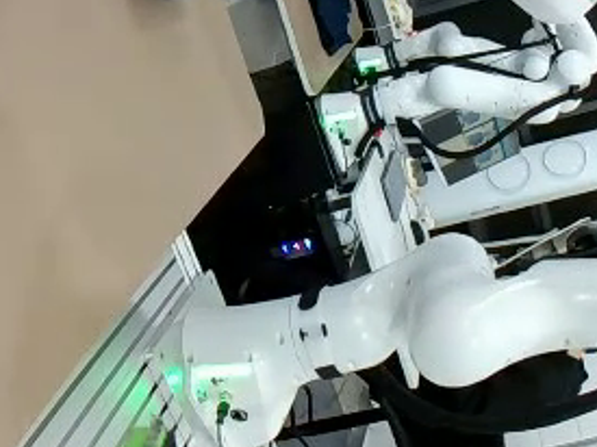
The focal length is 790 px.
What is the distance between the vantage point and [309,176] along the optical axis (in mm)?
2022

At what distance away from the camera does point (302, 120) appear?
6.487 feet

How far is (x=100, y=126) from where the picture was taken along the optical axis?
2.100ft

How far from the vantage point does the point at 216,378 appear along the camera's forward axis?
0.943 meters

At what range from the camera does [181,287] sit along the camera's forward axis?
102.7cm

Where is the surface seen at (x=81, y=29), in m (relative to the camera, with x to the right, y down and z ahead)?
(-0.187, -0.163, 0.639)

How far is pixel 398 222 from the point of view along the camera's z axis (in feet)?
8.033

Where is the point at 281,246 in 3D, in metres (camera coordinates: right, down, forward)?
(-0.064, 0.081, 2.812)

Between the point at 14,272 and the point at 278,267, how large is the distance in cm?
231.0

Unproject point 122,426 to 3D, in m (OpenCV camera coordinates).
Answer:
(-0.191, 0.215, 0.810)

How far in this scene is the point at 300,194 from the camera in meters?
2.055

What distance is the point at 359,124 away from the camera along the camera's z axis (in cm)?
203.2

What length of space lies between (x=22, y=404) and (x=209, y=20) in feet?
2.022

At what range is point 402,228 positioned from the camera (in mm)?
2522
